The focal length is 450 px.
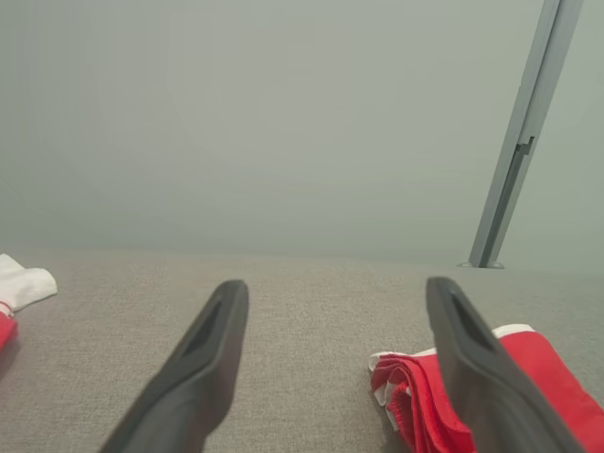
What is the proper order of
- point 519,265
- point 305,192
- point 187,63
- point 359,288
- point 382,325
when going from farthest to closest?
point 519,265, point 305,192, point 187,63, point 359,288, point 382,325

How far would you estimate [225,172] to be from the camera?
0.768m

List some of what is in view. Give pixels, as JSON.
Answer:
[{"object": "folded garment", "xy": [582, 422]}]

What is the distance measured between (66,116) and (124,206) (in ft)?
0.518

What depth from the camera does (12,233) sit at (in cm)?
77.3

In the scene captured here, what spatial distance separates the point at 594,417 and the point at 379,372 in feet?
0.452

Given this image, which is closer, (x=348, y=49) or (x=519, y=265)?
(x=348, y=49)

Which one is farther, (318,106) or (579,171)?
(579,171)

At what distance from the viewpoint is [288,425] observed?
0.267 meters

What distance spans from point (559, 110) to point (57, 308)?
2.730 ft

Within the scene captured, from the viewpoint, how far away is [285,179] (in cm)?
78.2

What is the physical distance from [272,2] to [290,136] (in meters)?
0.195

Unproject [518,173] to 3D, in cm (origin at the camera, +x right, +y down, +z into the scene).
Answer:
(41.0, -10.1, 82.7)

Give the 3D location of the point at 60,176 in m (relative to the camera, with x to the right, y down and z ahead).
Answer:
(-0.379, -0.077, 0.748)

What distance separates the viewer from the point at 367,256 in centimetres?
84.9

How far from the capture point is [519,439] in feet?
0.196

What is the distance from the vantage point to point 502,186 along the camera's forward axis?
83.4cm

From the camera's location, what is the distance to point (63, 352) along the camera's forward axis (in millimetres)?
313
